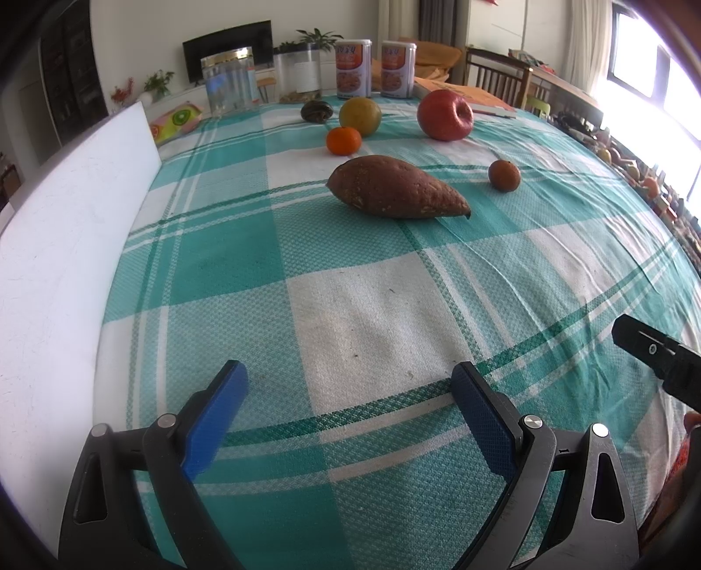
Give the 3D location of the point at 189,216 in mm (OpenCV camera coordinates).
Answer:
(-129, -60, 189)

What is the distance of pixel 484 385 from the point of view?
8.6cm

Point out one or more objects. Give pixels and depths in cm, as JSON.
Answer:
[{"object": "apple", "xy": [444, 114], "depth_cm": 23.9}, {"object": "checked tablecloth", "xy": [372, 315], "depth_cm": 13.2}, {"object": "sweet potato", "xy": [395, 188], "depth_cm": 15.5}]

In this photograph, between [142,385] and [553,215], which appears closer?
[142,385]

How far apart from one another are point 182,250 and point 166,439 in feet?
0.47

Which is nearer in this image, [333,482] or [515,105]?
[333,482]

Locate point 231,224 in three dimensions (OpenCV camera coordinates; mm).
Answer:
(-83, -47, 178)

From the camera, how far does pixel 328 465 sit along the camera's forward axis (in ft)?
0.29

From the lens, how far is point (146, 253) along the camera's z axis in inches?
6.47

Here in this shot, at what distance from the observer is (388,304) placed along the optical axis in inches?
5.36

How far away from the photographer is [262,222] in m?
0.18

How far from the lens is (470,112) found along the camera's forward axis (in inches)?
9.63

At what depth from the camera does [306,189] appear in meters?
0.20

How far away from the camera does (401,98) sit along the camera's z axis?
16.20 inches

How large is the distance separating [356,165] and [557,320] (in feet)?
0.52

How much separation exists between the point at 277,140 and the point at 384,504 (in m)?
0.33

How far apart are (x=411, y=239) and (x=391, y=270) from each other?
0.03 metres

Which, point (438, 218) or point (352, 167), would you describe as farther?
point (438, 218)
